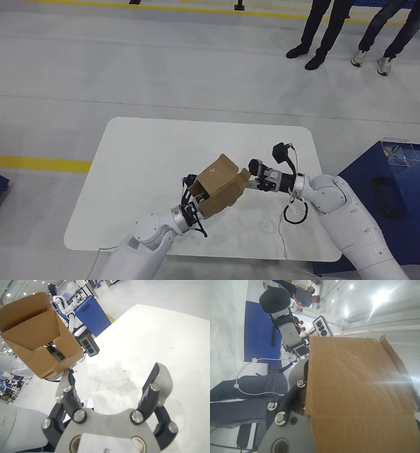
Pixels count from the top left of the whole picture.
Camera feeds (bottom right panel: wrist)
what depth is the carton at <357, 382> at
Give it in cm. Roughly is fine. 7
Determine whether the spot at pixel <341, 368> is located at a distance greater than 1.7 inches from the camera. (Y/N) Y.
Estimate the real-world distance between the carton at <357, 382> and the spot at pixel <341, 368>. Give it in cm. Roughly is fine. 2
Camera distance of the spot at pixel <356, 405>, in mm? 57
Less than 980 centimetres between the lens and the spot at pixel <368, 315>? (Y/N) Y.
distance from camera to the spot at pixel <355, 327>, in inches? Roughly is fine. 207
